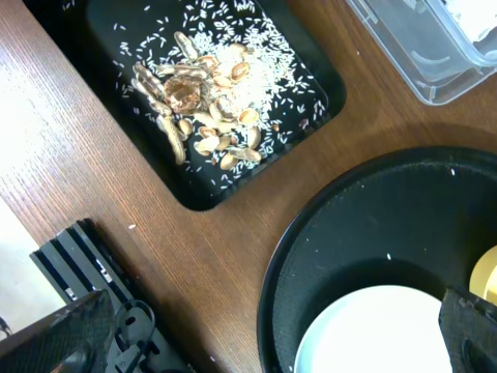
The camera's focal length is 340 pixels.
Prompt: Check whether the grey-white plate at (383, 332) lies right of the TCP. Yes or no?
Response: Yes.

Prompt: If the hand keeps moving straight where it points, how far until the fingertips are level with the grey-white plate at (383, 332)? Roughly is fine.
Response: 0.18 m ahead.

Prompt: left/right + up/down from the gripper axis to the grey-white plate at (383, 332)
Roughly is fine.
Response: Move the gripper 0.11 m right and 0.22 m down.

